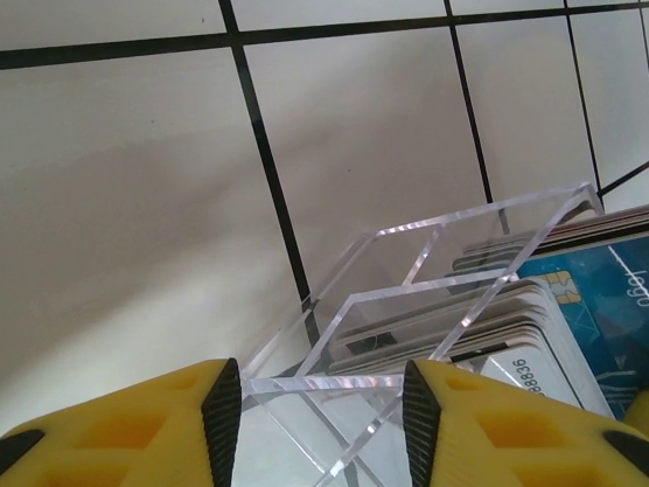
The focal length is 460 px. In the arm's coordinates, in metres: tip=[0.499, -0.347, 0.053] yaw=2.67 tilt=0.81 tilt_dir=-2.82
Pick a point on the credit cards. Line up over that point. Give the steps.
Credit cards: pixel (597, 292)
Where the gripper would land: (229, 347)
Gap right in the picture ≈ 0.066 m
Gap up in the picture ≈ 0.016 m
Picture right, in the arm's axes = (cos(yaw), sin(yaw)) = (cos(2.67), sin(2.67)) = (-0.891, 0.454)
Picture up, in the arm's axes = (-sin(yaw), cos(yaw)) = (-0.454, -0.891)
Move = gap right × picture right + gap up × picture up = 0.066 × (-0.891, 0.454) + 0.016 × (-0.454, -0.891) = (-0.066, 0.016) m
New position = tip + move = (0.499, -0.347) + (-0.066, 0.016) = (0.433, -0.331) m
Length of the move = √((-0.066)² + 0.016²) = 0.068 m
Lined up to begin with (within 0.02 m)? 0.068 ≥ 0.02, so no
